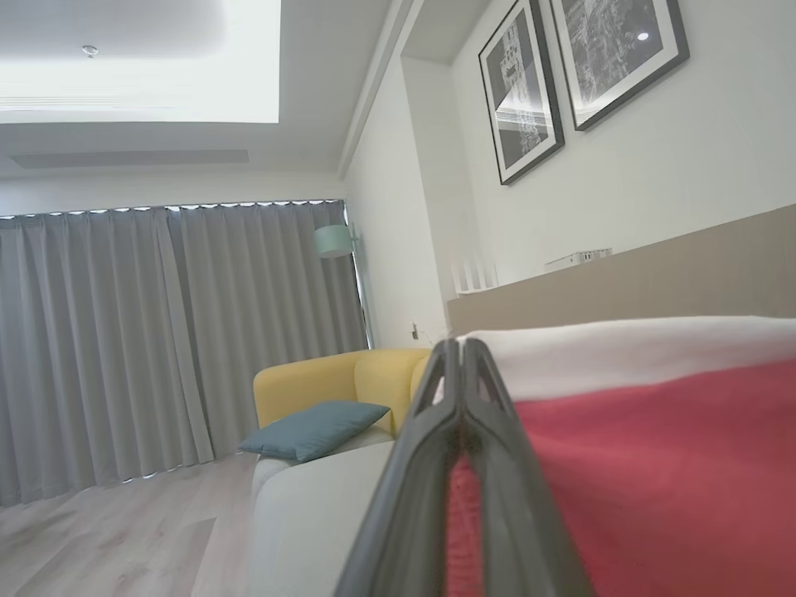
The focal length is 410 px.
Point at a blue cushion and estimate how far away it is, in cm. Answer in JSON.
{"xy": [313, 427], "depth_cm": 165.5}
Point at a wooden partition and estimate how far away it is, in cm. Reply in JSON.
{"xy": [715, 265], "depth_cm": 77.1}
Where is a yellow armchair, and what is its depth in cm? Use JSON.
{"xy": [326, 381], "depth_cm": 274.6}
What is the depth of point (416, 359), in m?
1.724
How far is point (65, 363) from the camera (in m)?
2.868
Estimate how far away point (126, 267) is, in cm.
307.5
